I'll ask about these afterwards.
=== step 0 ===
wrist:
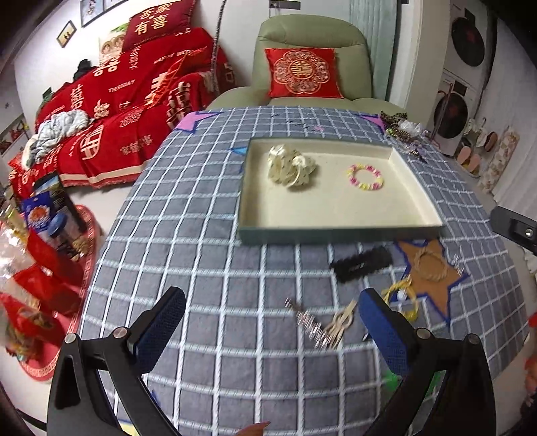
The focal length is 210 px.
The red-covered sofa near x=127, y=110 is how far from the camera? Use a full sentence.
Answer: The depth at the red-covered sofa near x=127, y=110 is 99.0 centimeters.
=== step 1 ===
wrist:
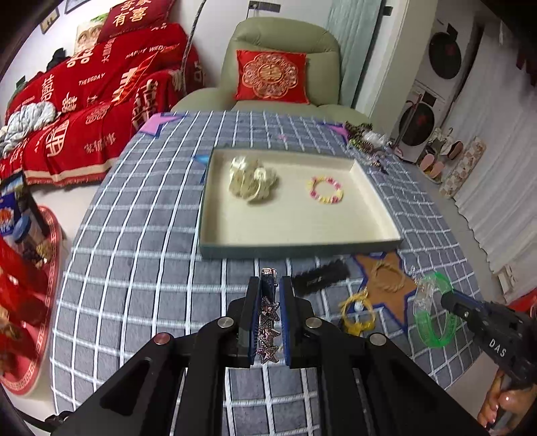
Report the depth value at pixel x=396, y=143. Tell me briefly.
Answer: The camera is separated from pixel x=396, y=143 by 144.2 centimeters.
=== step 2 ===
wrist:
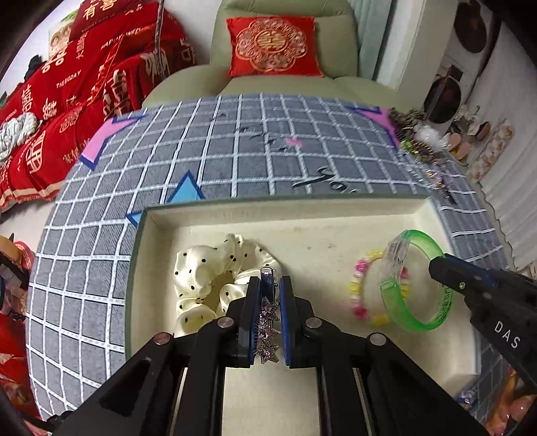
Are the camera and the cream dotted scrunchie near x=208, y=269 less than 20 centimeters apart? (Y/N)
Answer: Y
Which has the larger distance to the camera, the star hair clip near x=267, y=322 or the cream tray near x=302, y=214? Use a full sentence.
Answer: Comparing how far the star hair clip near x=267, y=322 and the cream tray near x=302, y=214 are from the camera, the farther is the cream tray.
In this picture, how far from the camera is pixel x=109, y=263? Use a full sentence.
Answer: From where the picture was taken, pixel x=109, y=263 is about 15.7 centimeters away.
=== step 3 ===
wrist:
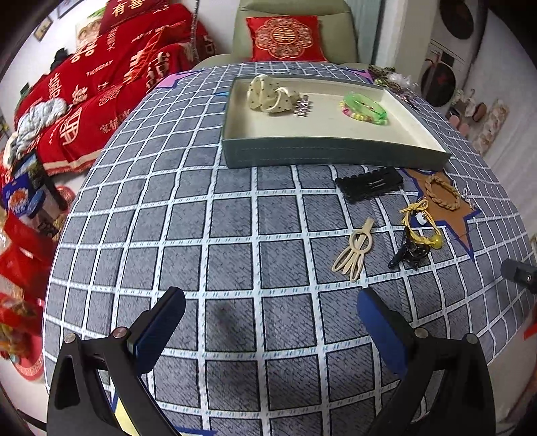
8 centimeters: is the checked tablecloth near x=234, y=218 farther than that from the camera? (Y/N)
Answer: Y
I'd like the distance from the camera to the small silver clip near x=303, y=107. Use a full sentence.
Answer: By my estimate, the small silver clip near x=303, y=107 is 25.7 centimeters from the camera.
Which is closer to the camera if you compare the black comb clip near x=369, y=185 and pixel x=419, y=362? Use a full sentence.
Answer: In the depth comparison of the black comb clip near x=369, y=185 and pixel x=419, y=362, the closer one is pixel x=419, y=362.
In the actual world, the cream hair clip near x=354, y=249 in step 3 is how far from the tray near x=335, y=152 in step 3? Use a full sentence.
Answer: The tray near x=335, y=152 in step 3 lies at a distance from the cream hair clip near x=354, y=249 in step 3 of about 10.0 centimeters.
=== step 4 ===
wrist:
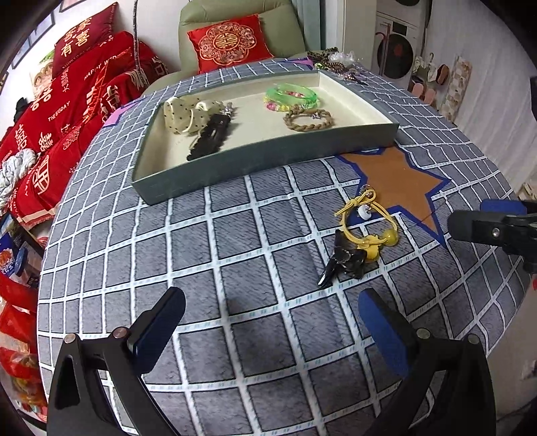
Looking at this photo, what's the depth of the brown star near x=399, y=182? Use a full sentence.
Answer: The distance between the lens and the brown star near x=399, y=182 is 17.9 centimeters.
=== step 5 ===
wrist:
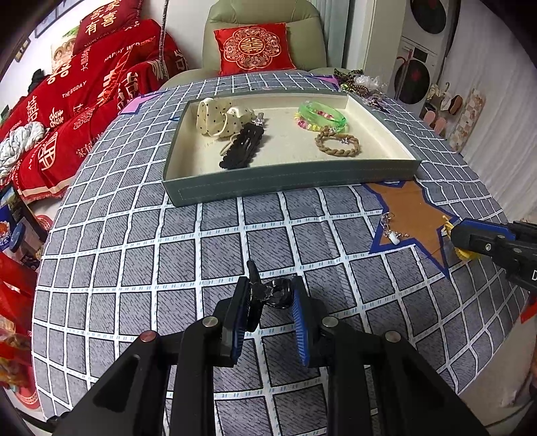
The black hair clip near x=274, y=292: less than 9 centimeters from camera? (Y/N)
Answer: N
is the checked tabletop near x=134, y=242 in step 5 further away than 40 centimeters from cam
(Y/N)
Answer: N
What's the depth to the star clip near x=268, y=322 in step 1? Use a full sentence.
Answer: Along the camera's viewing axis, the star clip near x=268, y=322 in step 1 is 11.8 centimeters out.
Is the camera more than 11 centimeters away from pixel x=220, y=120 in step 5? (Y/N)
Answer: Y
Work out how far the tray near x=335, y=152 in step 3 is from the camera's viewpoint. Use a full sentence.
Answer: In camera coordinates, the tray near x=335, y=152 in step 3 has a depth of 19.0 centimeters.
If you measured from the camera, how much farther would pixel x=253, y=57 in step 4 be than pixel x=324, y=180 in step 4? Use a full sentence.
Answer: From the camera, pixel x=253, y=57 in step 4 is more distant than pixel x=324, y=180 in step 4 by 61.6 centimeters.
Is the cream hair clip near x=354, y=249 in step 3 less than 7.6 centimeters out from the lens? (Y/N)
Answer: N
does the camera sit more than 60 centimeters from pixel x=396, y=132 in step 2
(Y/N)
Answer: N
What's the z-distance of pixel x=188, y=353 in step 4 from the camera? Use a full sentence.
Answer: From the lens, pixel x=188, y=353 in step 4 is about 11.5 centimeters away.
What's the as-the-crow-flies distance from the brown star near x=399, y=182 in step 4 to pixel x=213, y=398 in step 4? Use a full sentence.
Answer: The estimated distance from pixel x=213, y=398 in step 4 to the brown star near x=399, y=182 in step 4 is 24.5 centimeters.
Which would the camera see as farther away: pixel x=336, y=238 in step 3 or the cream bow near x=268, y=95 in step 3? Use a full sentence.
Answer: Of pixel x=336, y=238 in step 3 and the cream bow near x=268, y=95 in step 3, the one sitting further away is the cream bow near x=268, y=95 in step 3.
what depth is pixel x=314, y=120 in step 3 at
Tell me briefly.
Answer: Pixel x=314, y=120 in step 3 sits 24.9 centimeters from the camera.
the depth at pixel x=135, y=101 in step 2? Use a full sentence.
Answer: From the lens, pixel x=135, y=101 in step 2 is about 54.9 centimeters away.
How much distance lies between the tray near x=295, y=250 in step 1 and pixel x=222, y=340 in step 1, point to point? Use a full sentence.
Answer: The straight-line distance between the tray near x=295, y=250 in step 1 and pixel x=222, y=340 in step 1 is 18.7 centimeters.
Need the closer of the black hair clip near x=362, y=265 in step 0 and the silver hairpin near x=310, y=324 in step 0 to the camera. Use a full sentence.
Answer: From the camera's viewpoint, the closer of the black hair clip near x=362, y=265 in step 0 and the silver hairpin near x=310, y=324 in step 0 is the silver hairpin.
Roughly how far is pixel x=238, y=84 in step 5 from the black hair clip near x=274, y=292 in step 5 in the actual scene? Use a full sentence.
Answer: Pixel x=238, y=84 in step 5 and the black hair clip near x=274, y=292 in step 5 are 50.4 centimeters apart.
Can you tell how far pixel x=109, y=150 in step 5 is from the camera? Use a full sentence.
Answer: The estimated depth of pixel x=109, y=150 in step 5 from the camera is 26.6 centimeters.
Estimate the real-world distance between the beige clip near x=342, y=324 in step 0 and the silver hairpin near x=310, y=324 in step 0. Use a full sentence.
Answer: The direct distance between the beige clip near x=342, y=324 in step 0 and the silver hairpin near x=310, y=324 in step 0 works out to 3.3 centimeters.
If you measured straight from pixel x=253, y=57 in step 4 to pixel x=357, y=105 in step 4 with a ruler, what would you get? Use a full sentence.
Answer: Pixel x=253, y=57 in step 4 and pixel x=357, y=105 in step 4 are 93.7 centimeters apart.
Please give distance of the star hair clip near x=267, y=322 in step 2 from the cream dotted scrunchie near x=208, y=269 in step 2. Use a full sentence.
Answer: A string stretched from the star hair clip near x=267, y=322 in step 2 to the cream dotted scrunchie near x=208, y=269 in step 2 would measure 4.9 centimeters.
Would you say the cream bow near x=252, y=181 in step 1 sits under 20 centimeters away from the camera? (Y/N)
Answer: N
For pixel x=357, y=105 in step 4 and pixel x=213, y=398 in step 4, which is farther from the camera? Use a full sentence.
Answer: Between pixel x=357, y=105 in step 4 and pixel x=213, y=398 in step 4, the more distant from the lens is pixel x=357, y=105 in step 4.
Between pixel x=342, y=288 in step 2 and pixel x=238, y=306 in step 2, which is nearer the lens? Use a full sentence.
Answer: The nearer to the camera, of pixel x=238, y=306 in step 2 and pixel x=342, y=288 in step 2, is pixel x=238, y=306 in step 2.
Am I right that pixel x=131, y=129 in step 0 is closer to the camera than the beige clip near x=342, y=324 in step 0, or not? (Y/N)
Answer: N
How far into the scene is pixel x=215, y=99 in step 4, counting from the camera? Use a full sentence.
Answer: Measured from the camera, pixel x=215, y=99 in step 4 is 29.2 centimeters away.
